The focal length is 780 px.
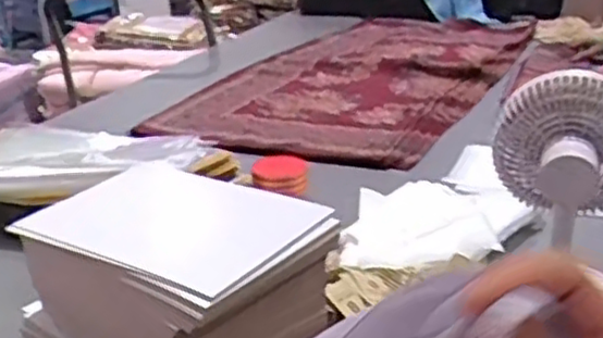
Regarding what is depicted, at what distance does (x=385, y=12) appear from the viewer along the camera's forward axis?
2428 millimetres

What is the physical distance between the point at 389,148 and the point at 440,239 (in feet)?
1.30

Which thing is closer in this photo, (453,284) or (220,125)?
(453,284)

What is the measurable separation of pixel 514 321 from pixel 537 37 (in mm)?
2073

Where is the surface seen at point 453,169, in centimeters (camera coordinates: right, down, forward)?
(26.2, 0.0, 134.9)

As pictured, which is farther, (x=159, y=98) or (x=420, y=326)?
(x=159, y=98)

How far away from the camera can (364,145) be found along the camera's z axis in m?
1.39

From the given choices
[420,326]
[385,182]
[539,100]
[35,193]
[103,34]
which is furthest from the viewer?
[103,34]

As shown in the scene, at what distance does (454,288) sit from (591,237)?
925 millimetres

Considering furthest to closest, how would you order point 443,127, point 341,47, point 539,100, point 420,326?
point 341,47 → point 443,127 → point 539,100 → point 420,326

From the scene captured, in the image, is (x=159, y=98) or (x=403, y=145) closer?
(x=403, y=145)

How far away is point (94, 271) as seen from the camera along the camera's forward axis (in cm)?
72.2

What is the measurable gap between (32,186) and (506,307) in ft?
3.14

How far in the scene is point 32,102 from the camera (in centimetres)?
274.5

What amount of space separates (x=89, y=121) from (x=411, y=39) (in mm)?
884

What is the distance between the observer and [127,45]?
8.129 feet

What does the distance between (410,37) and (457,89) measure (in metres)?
0.47

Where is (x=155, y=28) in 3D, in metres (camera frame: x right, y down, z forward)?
(-0.473, -0.453, 2.511)

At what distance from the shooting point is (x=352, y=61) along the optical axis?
1870 mm

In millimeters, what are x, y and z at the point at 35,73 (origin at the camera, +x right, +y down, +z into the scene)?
(-940, -339, 2732)

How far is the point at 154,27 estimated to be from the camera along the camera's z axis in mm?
2509

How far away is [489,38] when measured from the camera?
2.09 metres

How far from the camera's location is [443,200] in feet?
3.81
